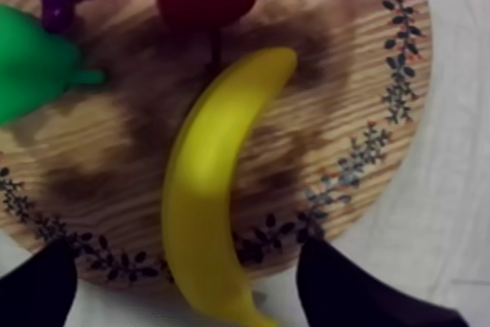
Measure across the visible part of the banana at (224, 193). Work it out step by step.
Physical size ≈ 12.3 cm
Endpoints: (216, 318), (234, 64)
Size in pixels = √((234 − 216)² + (318 − 64)²) = 255 px
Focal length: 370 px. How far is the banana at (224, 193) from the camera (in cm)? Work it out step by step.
Distance = focal length × physical size ÷ size in pixels = 370 × 12.3 ÷ 255 = 17.8 cm
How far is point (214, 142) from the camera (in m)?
0.160
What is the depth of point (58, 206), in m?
0.199
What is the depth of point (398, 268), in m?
0.210
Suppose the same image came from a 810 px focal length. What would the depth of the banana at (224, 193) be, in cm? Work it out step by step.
Distance = focal length × physical size ÷ size in pixels = 810 × 12.3 ÷ 255 = 39.1 cm
